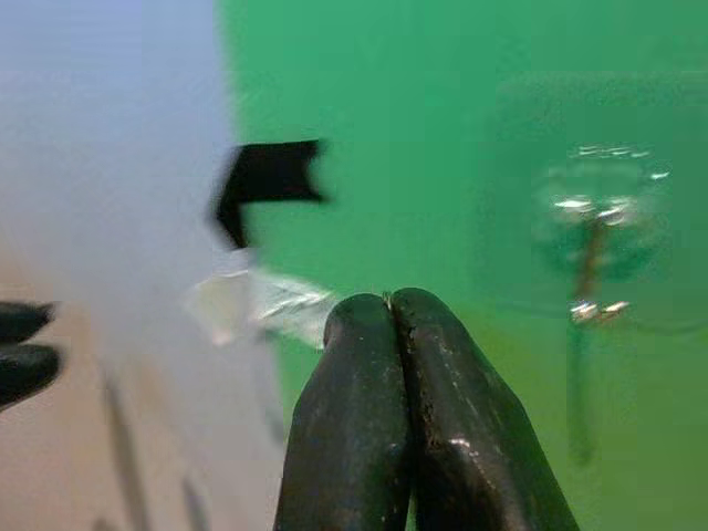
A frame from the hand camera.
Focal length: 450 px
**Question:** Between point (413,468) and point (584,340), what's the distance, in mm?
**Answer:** 70 millimeters

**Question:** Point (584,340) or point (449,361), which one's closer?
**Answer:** point (449,361)

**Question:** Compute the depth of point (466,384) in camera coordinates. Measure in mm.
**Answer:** 64 millimeters

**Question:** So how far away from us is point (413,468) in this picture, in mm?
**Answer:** 58 millimeters

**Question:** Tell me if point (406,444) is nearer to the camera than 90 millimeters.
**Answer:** yes

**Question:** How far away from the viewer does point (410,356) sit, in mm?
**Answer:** 70 millimeters

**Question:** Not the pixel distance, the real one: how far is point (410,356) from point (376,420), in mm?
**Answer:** 15 millimeters

